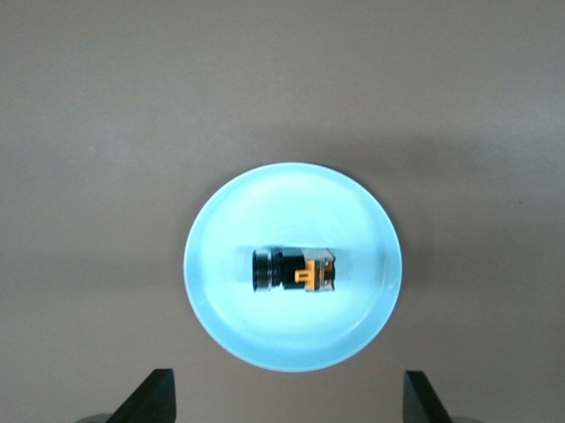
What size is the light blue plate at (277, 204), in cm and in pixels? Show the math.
Physical size ≈ 18.4 cm
Opposite edges: (184, 267), (400, 267)
Apparent size = 400 - 184 = 216 px
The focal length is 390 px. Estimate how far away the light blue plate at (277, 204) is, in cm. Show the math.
Distance from the camera = focal length × physical size / apparent size = 390 × 18.4 / 216 = 33.2 cm
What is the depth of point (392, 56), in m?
0.307
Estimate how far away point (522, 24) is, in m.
0.302
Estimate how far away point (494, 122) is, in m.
0.320
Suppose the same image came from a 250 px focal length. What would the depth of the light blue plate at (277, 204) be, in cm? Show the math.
Distance from the camera = focal length × physical size / apparent size = 250 × 18.4 / 216 = 21.3 cm
